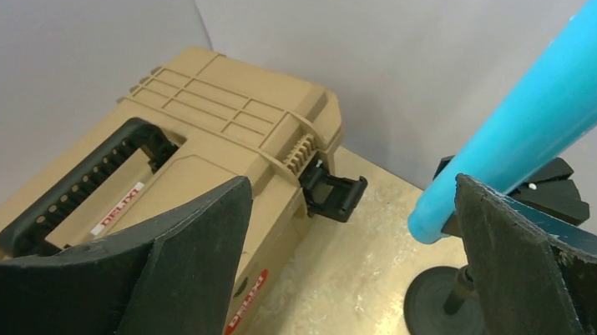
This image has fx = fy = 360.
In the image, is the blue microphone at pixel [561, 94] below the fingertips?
No.
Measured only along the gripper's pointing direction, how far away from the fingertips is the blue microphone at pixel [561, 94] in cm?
Something like 1.4 cm.
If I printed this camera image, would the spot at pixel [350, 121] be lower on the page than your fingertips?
No.
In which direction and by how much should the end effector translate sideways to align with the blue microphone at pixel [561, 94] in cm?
That's 7.4 cm right.
